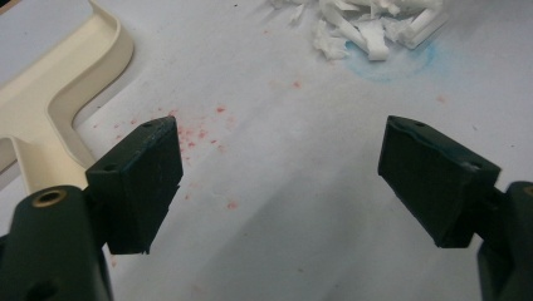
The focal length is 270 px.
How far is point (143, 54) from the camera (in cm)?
20.2
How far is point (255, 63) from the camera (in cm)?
16.8
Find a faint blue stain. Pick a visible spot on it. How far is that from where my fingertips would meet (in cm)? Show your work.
Where the fingertips would meet: pixel (278, 138), depth ≈ 10.8 cm
Faint blue stain: pixel (407, 62), depth ≈ 14.2 cm
Ahead = object depth - fingertip depth = 14.2 - 10.8 = 3.4 cm
Right of the fingertips ≈ 6.9 cm
Down from the fingertips ≈ -4.2 cm
Straight-line distance = √(ahead² + right² + down²) = √(3.4² + 6.9² + (-4.2)²) = 8.8 cm
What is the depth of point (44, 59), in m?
0.229
